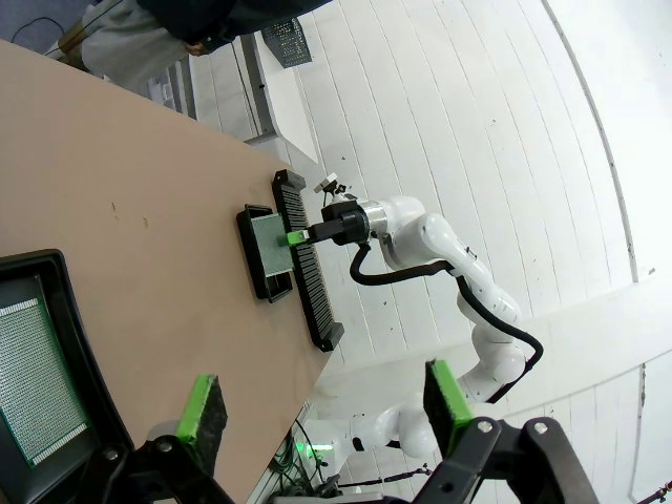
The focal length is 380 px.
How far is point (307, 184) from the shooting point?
7.158 ft

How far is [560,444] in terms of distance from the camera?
3.17 inches

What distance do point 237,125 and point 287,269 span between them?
1.735 meters

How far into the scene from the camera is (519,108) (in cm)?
192.0

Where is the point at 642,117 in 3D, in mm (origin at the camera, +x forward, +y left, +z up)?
(1747, -1979, 907)

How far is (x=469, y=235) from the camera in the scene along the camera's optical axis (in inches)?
80.01

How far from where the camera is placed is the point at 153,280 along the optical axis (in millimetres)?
415

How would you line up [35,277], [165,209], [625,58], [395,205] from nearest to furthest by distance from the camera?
1. [35,277]
2. [165,209]
3. [395,205]
4. [625,58]

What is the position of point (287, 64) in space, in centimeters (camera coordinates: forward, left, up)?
(146.6, 20.5, 82.0)

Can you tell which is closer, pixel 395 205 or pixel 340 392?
pixel 395 205

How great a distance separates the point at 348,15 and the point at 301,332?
6.791 feet

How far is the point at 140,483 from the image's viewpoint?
0.273 feet

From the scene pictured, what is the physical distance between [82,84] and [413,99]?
6.524 ft

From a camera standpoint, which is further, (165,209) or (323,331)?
(323,331)

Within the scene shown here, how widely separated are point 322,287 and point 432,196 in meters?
1.194

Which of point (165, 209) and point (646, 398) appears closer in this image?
point (165, 209)

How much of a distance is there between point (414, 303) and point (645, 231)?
5.150 ft

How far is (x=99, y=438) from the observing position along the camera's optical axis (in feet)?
0.867

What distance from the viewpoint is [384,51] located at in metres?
2.038

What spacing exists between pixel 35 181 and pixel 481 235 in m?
2.068

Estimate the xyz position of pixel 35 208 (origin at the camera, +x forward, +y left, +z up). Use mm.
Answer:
(258, 264, 43)

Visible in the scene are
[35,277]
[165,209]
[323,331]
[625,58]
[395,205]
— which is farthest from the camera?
[625,58]

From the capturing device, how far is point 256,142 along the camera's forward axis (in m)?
1.342
